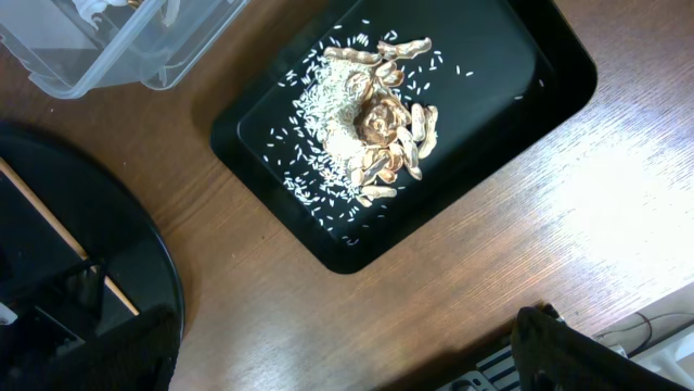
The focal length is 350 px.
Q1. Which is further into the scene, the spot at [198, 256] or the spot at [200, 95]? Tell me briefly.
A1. The spot at [198, 256], by depth.

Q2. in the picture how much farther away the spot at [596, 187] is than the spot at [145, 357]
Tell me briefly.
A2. 243 mm farther.

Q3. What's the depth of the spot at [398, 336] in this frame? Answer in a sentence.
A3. I'd say 400 mm.

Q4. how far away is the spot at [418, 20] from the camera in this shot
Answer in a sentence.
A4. The camera is 288 mm from the spot at [418, 20].

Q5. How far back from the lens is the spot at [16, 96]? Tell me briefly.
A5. Close to 349 mm.

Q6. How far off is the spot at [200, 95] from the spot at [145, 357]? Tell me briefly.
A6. Straight line: 295 mm.

